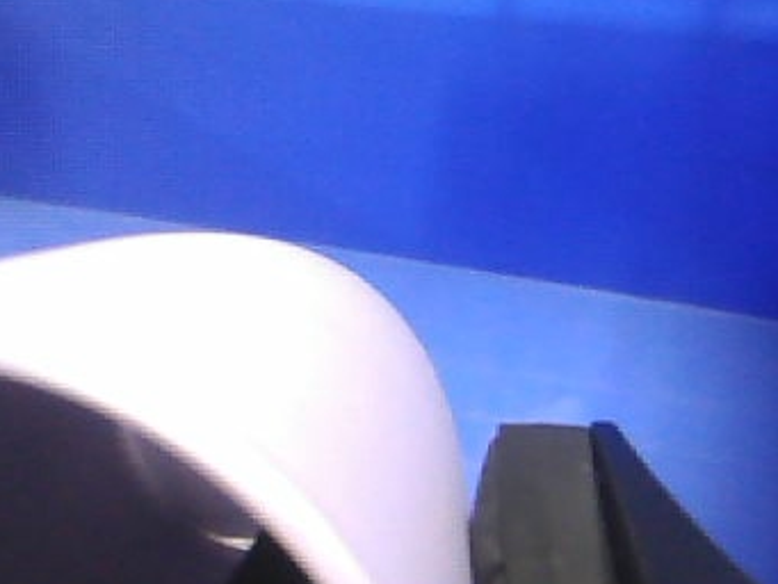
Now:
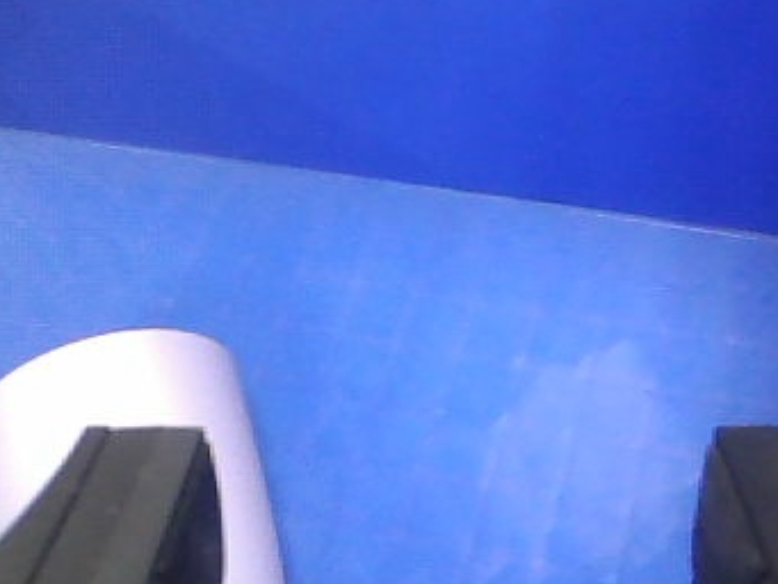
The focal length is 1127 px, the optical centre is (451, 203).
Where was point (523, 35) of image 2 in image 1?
[481, 127]
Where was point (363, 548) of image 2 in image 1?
hidden
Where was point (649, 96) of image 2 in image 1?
[588, 183]
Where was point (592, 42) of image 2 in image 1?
[540, 135]
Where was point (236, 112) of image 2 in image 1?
[220, 187]
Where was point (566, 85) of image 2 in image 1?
[517, 172]
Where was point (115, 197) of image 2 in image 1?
hidden
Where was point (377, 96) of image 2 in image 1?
[350, 177]
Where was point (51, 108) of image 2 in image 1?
[47, 179]
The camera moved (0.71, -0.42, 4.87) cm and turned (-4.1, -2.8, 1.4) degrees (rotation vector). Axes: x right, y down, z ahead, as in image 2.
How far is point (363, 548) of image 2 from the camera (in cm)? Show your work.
Match in image 1: hidden, so can't triangulate
Depth by eye: about 33.5 cm
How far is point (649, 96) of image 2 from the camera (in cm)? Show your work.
Match in image 1: (588, 183)
Lens distortion: small
Corrected for the turn = (588, 183) rotated by (4.1, 2.8, -1.4) degrees = (643, 98)
Shift in x = 643 - 649 = -6 px, too small to triangulate
Depth by eye: about 34.9 cm
